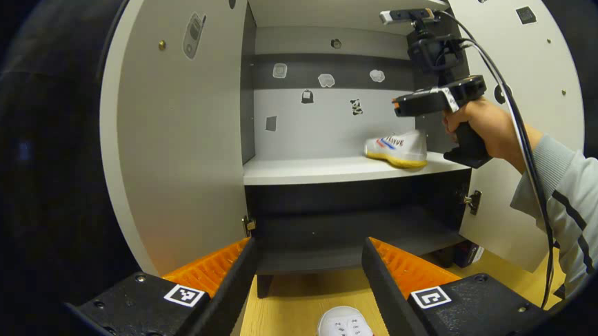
real distance the cabinet at <181, 122> to pixel <278, 231> - 16.7 in
viewer distance to pixel <156, 18> - 3.2 in
depth of pixel <278, 231> - 20.2 in
